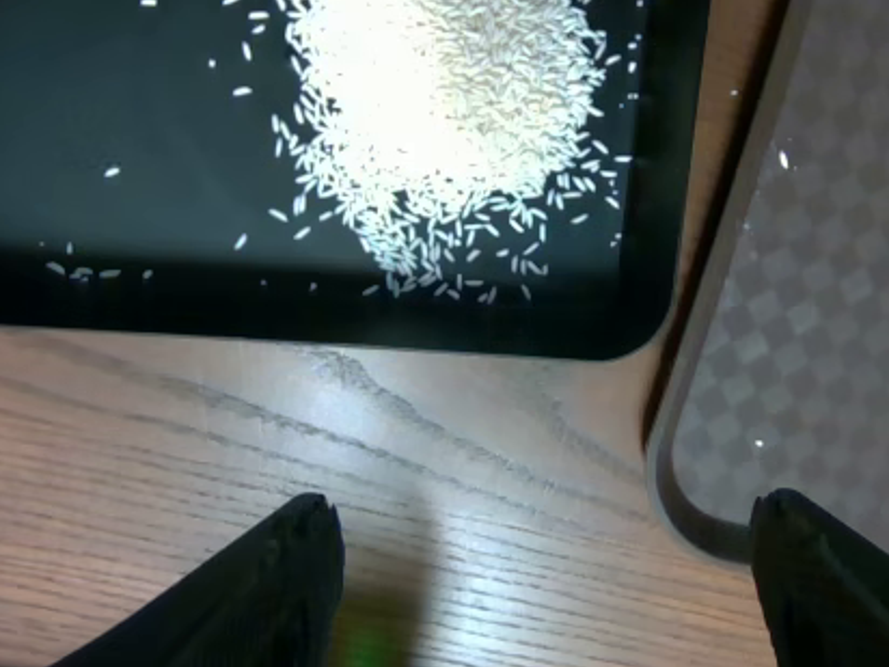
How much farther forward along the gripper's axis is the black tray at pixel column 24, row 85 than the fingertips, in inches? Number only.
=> 6.7
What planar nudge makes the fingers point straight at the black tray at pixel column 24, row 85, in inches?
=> 6.9 left, then 1.1 up
